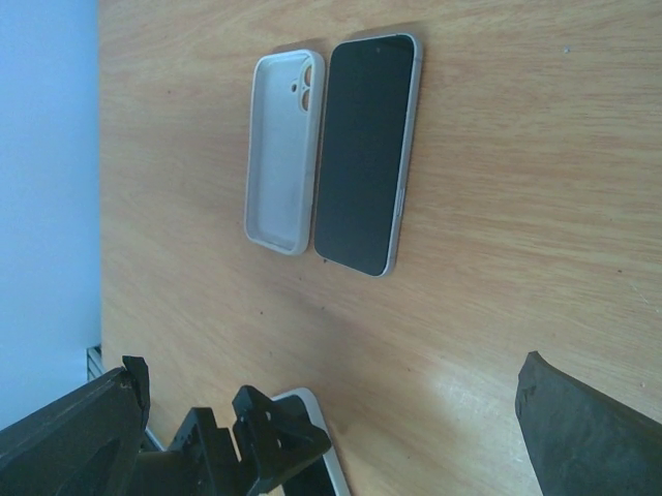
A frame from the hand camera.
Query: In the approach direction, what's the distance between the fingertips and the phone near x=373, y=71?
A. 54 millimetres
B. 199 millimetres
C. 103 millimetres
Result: B
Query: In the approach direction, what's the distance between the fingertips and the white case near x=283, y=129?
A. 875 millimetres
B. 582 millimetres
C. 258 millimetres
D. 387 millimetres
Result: C
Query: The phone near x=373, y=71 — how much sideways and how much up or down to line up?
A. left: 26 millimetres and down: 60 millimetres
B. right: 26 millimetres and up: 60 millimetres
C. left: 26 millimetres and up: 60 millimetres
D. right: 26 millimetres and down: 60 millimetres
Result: B
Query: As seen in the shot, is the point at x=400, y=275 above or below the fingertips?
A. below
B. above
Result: B
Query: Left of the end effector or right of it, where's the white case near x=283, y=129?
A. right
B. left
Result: B
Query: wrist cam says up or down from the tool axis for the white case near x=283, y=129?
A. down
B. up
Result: B
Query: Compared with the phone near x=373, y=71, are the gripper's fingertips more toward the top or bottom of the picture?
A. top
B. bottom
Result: B
